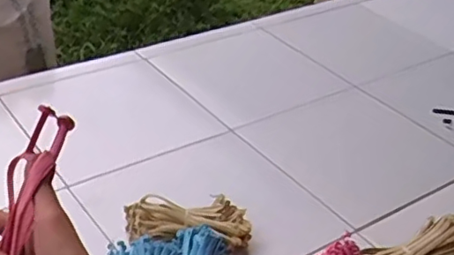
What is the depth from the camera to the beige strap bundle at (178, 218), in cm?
103.8
